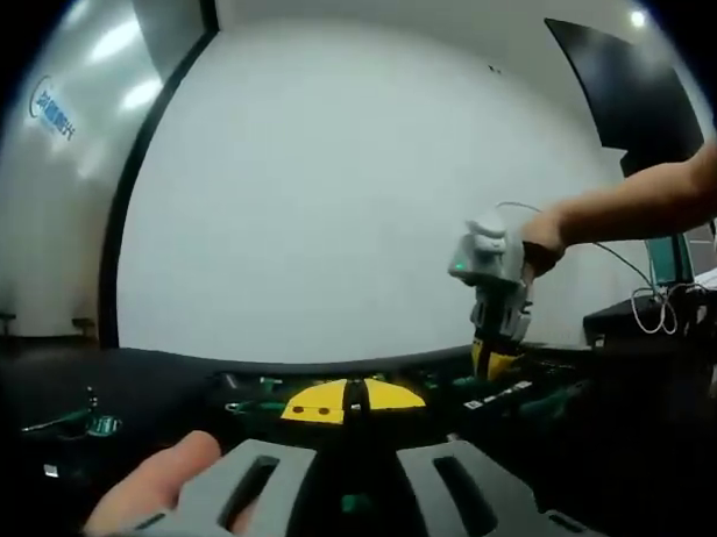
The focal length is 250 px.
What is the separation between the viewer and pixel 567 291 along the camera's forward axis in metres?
0.824

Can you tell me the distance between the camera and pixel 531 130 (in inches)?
37.54

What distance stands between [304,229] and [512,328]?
0.538 m

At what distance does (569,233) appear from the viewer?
23.0 cm

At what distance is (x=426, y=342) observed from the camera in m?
0.655

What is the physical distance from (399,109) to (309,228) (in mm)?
571

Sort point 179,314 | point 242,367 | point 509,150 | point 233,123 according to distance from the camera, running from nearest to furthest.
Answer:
1. point 242,367
2. point 179,314
3. point 233,123
4. point 509,150

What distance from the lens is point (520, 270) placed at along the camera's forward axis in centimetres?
23.0

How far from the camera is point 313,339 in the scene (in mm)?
596

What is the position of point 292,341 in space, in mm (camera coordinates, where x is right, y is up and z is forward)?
(-166, -182, 585)

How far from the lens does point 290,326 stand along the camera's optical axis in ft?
1.936

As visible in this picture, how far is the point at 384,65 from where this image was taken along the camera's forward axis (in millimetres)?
800

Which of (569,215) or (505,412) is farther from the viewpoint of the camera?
(569,215)

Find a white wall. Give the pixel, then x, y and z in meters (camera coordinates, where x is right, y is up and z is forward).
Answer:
[335, 191], at (-0.064, 0.217, 0.666)

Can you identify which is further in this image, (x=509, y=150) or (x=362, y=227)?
(x=509, y=150)

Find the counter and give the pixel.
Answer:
[57, 388]

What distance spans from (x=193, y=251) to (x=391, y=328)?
1.903 feet

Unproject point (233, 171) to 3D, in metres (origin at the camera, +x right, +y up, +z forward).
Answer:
(-0.365, 0.282, 0.611)

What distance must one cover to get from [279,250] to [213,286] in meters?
0.204

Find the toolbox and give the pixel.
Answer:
(371, 394)
